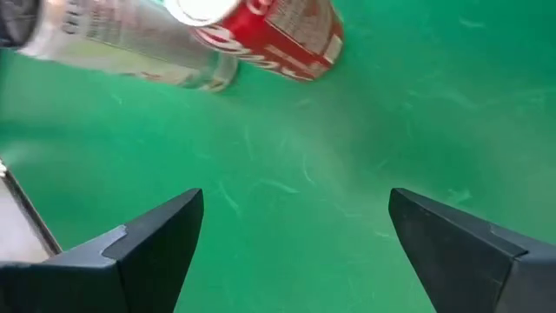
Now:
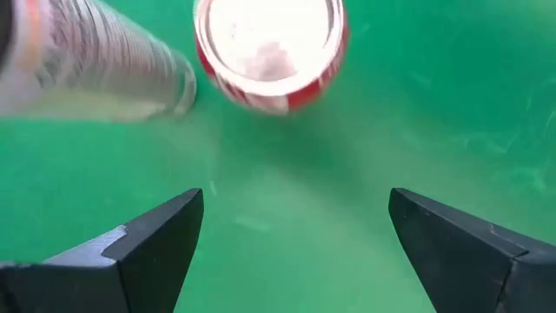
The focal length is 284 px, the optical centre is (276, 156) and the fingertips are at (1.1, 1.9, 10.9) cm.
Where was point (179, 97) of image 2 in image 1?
[214, 67]
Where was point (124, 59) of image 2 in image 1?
[140, 23]
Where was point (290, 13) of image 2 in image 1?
out of view
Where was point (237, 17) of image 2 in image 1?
out of view
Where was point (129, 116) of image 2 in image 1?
[163, 76]
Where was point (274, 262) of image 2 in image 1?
[301, 227]
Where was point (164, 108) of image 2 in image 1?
[199, 74]
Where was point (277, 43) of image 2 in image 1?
out of view
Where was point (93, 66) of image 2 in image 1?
[107, 23]
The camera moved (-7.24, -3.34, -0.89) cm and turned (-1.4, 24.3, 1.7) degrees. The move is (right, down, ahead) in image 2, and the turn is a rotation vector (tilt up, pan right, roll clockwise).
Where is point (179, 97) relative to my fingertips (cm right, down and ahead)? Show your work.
Same point in image 1: (214, 67)
Lens distortion: small
Corrected for the turn = (214, 67) rotated by (1.4, -24.3, -1.7) degrees = (60, 43)
Parallax in x = 60 - 179 = -119 px
Pixels from centre = 60 - 276 = -216 px
Depth = (focal length × move right - pixels from centre × move ahead) / parallax = (284 × (-7.24) - (-216) × (-0.89)) / (-119) = (-2056.16 - 192.24) / (-119) = -2248.4 / (-119) = 18.9 cm
Right of the camera = (x - centre x) × depth / focal length = (179 - 276) × 18.9 / 284 = -6.5 cm
Down from the camera = (y - centre y) × depth / focal length = (97 - 156) × 18.9 / 284 = -3.9 cm
Offset = (right, down, depth) - fingertips = (-6.5, -3.9, 18.9) - (1.1, 1.9, 10.9) = (-7.6, -5.8, 8.0) cm
Would the fingertips close on that exact spot? no
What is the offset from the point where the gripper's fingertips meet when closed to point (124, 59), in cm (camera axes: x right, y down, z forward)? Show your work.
Same point in image 1: (140, 23)
Lens distortion: small
Corrected for the turn = (140, 23) rotated by (1.4, -24.3, -1.7) degrees = (-72, -34)
Parallax in x = -72 - 124 = -196 px
Pixels from centre = -72 - 276 = -348 px
Depth = (focal length × move right - pixels from centre × move ahead) / parallax = (284 × (-7.24) - (-348) × (-0.89)) / (-196) = (-2056.16 - 309.72) / (-196) = -2365.88 / (-196) = 12.1 cm
Right of the camera = (x - centre x) × depth / focal length = (124 - 276) × 12.1 / 284 = -6.5 cm
Down from the camera = (y - centre y) × depth / focal length = (59 - 156) × 12.1 / 284 = -4.1 cm
Offset = (right, down, depth) - fingertips = (-6.5, -4.1, 12.1) - (1.1, 1.9, 10.9) = (-7.6, -6.0, 1.2) cm
Would the fingertips close on that exact spot? no
